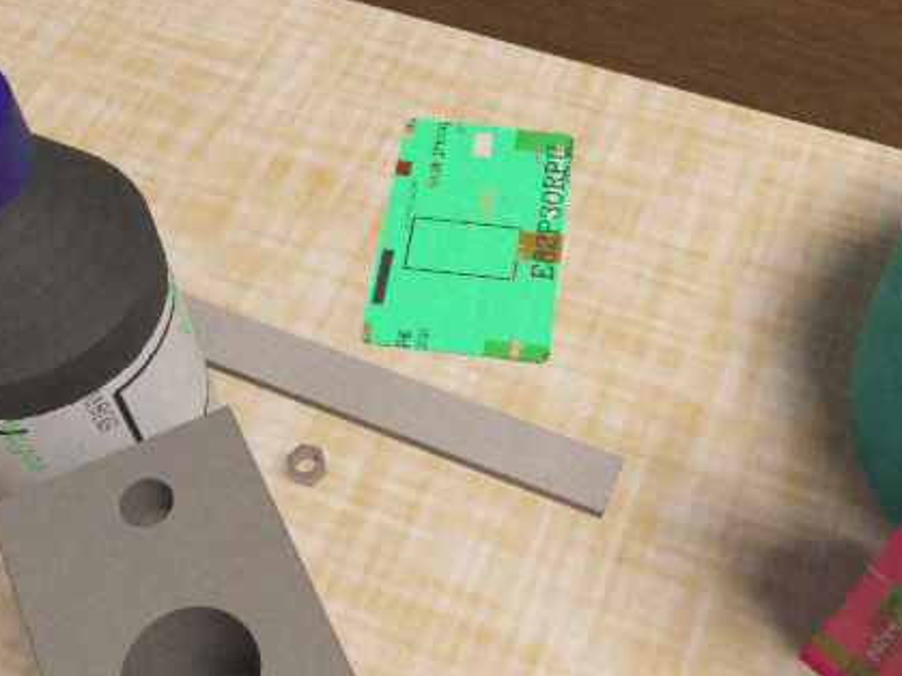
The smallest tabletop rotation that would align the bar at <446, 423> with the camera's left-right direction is 24 deg.
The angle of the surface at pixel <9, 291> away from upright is 33 deg.
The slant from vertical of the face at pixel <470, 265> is 90 deg.
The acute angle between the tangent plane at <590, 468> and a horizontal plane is 0 deg.
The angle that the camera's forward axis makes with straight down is 33 deg.
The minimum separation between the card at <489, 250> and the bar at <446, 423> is 8 mm.
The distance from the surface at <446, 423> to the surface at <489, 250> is 62 mm.
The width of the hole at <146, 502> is 10 mm.
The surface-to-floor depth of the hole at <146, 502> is 15 mm.
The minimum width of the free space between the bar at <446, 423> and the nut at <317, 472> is 12 mm.
